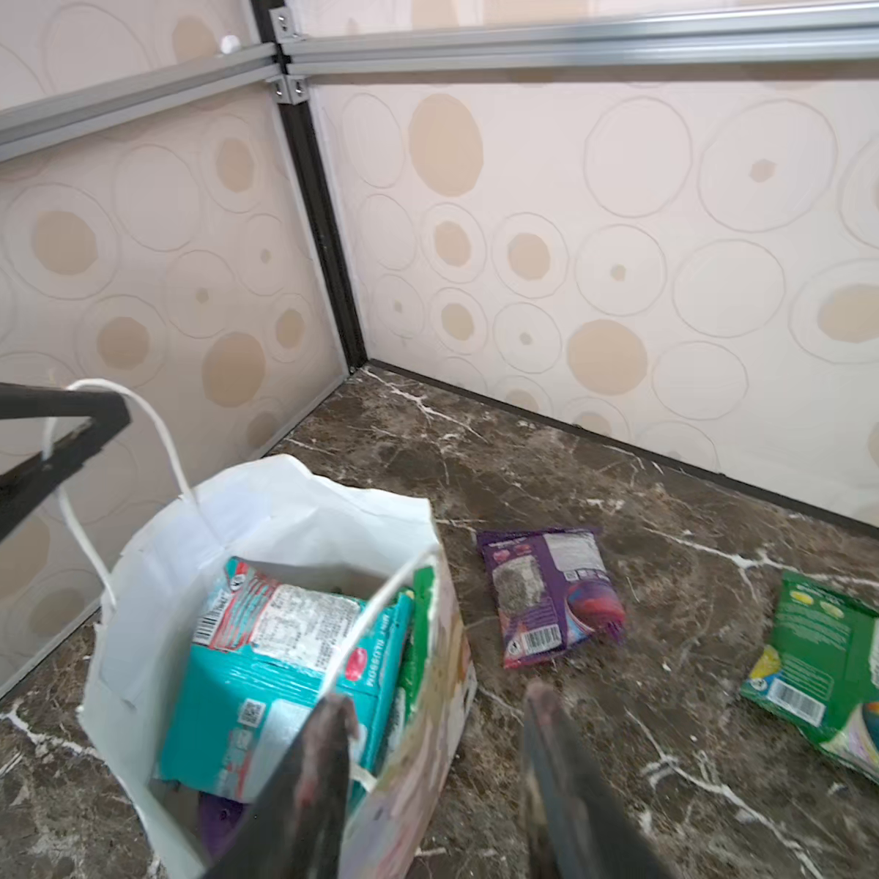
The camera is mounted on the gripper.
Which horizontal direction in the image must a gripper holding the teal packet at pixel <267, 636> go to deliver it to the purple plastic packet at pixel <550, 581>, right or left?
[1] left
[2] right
2
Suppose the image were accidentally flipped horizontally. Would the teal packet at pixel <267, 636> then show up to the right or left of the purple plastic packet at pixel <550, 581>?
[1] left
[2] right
2
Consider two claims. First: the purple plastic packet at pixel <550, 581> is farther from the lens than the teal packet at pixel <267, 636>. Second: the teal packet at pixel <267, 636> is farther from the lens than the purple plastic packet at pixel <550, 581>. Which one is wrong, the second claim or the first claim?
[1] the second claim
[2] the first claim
1
